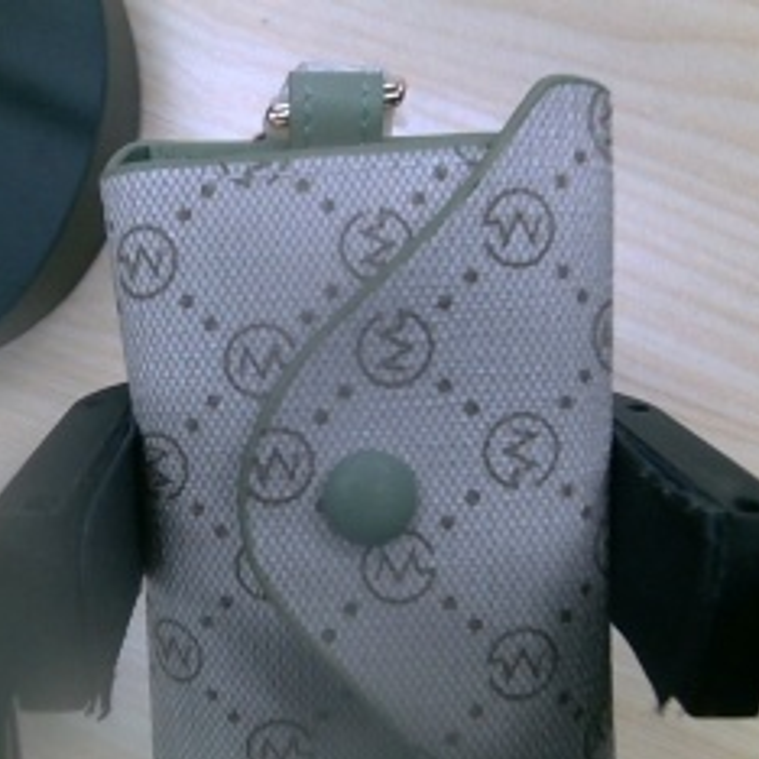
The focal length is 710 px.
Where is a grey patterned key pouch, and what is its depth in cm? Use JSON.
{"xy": [364, 274], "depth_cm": 7.7}
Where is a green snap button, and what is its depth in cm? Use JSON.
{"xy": [368, 497], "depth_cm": 7.7}
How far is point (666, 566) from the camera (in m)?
0.074
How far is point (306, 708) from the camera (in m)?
0.083
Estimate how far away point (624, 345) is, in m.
0.192
